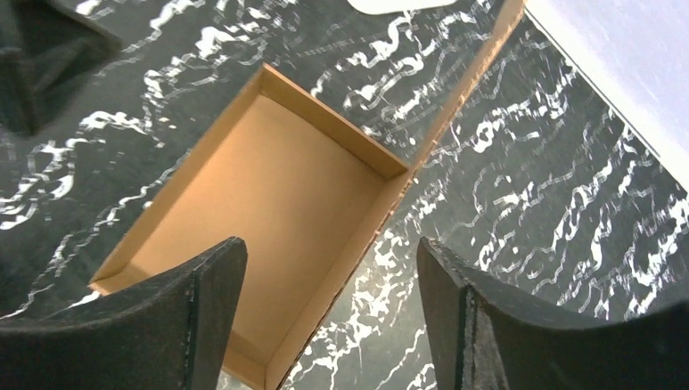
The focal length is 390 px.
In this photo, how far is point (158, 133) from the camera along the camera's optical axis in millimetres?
415

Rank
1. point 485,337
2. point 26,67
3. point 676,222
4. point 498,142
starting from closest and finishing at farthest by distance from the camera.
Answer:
1. point 485,337
2. point 26,67
3. point 498,142
4. point 676,222

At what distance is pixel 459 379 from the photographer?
9.1 centimetres

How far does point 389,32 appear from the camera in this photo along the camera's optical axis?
0.482 metres

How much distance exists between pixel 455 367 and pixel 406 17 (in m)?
0.480

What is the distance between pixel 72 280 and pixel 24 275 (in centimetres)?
4.2

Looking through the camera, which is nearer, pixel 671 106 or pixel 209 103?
pixel 209 103

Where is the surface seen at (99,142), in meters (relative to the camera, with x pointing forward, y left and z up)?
(0.402, 0.255, 0.054)

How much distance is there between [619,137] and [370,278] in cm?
40.8

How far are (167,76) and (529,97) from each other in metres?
0.450

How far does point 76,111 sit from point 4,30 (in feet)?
0.976

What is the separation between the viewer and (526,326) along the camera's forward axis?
60 millimetres

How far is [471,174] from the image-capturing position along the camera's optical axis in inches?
18.92

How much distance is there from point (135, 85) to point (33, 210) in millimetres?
162

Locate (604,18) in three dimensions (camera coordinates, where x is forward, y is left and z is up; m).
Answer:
(0.484, -0.331, 0.225)

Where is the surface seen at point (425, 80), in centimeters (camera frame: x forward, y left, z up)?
(48.4, -10.2, 14.3)

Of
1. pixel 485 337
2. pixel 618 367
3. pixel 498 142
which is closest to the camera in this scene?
pixel 618 367

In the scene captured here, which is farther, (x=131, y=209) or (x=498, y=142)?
(x=498, y=142)

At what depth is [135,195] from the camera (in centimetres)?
40.3

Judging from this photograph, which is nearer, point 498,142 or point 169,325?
point 169,325

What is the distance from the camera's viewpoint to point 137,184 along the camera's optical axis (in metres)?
0.404

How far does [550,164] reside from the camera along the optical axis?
50.5cm

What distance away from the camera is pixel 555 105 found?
51.8 centimetres
